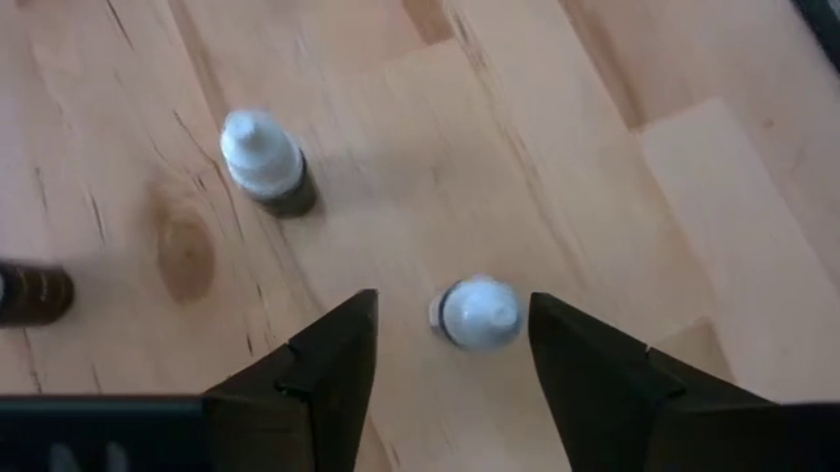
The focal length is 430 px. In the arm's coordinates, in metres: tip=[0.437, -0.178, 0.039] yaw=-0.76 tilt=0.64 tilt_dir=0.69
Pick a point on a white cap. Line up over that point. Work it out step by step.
White cap: pixel (477, 320)
Spot straight below the gripper: (462, 313)
Gap right in the picture ≈ 0.001 m
Gap up in the picture ≈ -0.004 m
Picture right, in the arm's axes = (cos(yaw), sin(yaw)) = (cos(-0.76), sin(-0.76)) = (0.725, -0.689)
Picture up, in the arm's axes = (-sin(yaw), cos(yaw)) = (0.689, 0.725)
Move = gap right * picture right + gap up * picture up = 0.001 * (0.725, -0.689) + (-0.004) * (0.689, 0.725) = (-0.002, -0.004) m
Goal = tip + move = (0.437, -0.178) + (-0.002, -0.004) = (0.435, -0.182) m
Distance to move = sqrt((-0.002)^2 + (-0.004)^2) = 0.004 m
Lined up to begin with (within 0.02 m)? 0.004 < 0.02, so yes
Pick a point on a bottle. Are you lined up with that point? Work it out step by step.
Bottle: pixel (264, 156)
Spot straight below the gripper: (462, 313)
Gap right in the picture ≈ -0.048 m
Gap up in the picture ≈ 0.033 m
Picture right, in the arm's axes = (cos(yaw), sin(yaw)) = (cos(-0.76), sin(-0.76)) = (0.725, -0.689)
Picture up, in the arm's axes = (-sin(yaw), cos(yaw)) = (0.689, 0.725)
Move = gap right * picture right + gap up * picture up = -0.048 * (0.725, -0.689) + 0.033 * (0.689, 0.725) = (-0.012, 0.057) m
Goal = tip + move = (0.437, -0.178) + (-0.012, 0.057) = (0.425, -0.121) m
Distance to move = sqrt((-0.012)^2 + 0.057^2) = 0.058 m
Lined up (within 0.02 m)? 0.058 >= 0.02, so no
